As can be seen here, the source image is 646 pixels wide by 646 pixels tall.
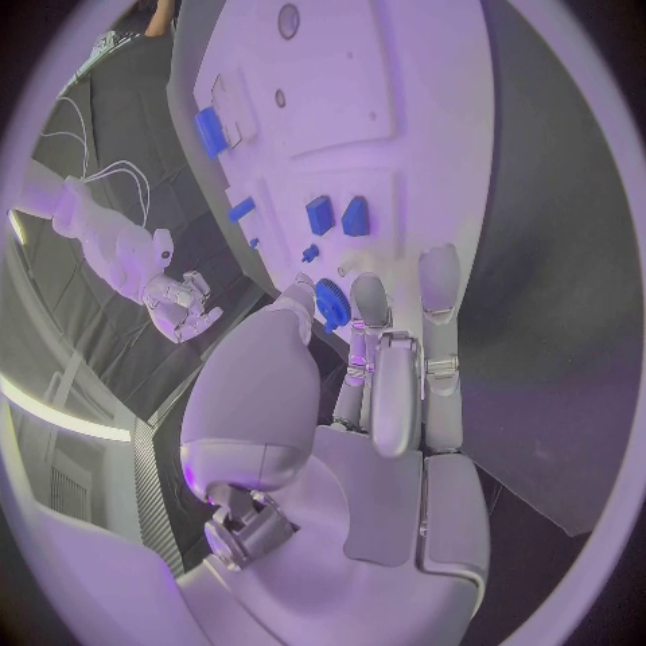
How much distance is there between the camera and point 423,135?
68 mm

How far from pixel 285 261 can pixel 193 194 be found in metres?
1.152

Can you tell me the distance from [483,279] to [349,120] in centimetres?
11.8

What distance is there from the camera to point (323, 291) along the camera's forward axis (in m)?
0.222

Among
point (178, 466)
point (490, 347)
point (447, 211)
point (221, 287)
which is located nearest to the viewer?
point (447, 211)

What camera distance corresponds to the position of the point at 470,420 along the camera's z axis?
16.6 centimetres

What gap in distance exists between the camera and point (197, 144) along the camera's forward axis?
1.066 ft

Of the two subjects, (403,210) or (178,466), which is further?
(178,466)

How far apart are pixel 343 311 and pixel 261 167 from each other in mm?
178

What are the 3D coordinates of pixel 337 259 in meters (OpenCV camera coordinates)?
(0.011, -0.056, 0.188)

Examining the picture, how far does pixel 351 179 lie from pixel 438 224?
0.063 metres

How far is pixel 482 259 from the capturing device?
0.282 ft

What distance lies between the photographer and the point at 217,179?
1.117ft

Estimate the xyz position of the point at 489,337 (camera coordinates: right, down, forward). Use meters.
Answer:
(0.130, 0.008, 0.112)

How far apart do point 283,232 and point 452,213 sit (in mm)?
211

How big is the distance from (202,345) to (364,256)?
1.363m

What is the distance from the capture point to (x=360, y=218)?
0.384 ft

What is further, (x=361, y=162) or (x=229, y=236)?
(x=229, y=236)

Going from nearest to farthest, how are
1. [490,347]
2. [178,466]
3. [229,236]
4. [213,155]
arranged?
[490,347], [213,155], [229,236], [178,466]

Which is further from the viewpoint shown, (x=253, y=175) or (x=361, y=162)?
(x=253, y=175)

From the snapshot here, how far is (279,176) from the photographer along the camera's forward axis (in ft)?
0.567

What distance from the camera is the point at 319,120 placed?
0.097 metres

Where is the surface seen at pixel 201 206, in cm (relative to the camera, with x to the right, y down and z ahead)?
(-82.9, -62.8, 94.6)
